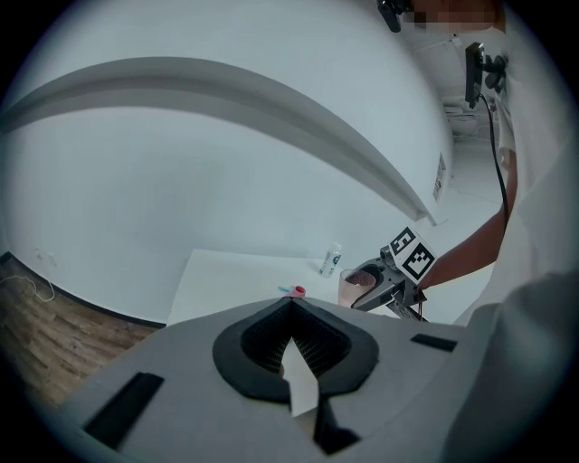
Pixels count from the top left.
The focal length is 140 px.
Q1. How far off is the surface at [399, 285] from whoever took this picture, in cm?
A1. About 21.4 cm

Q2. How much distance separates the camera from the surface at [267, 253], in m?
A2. About 0.745 m

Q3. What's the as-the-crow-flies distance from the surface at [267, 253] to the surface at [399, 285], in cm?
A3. About 63.1 cm

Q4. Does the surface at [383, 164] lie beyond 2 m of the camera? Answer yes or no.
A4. No

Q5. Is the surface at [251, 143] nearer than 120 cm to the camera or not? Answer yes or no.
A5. Yes

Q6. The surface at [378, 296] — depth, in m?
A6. About 0.221 m

